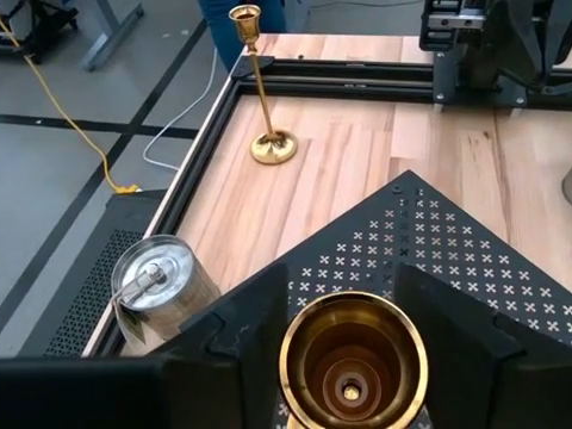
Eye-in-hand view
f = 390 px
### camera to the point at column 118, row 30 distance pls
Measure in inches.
106.6 inches

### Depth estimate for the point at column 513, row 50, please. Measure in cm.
30.9 centimetres

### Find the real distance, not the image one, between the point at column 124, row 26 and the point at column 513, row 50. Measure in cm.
301.5 centimetres

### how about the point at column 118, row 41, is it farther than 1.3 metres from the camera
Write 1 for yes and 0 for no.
1

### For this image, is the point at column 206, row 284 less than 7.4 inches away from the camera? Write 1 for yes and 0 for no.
0

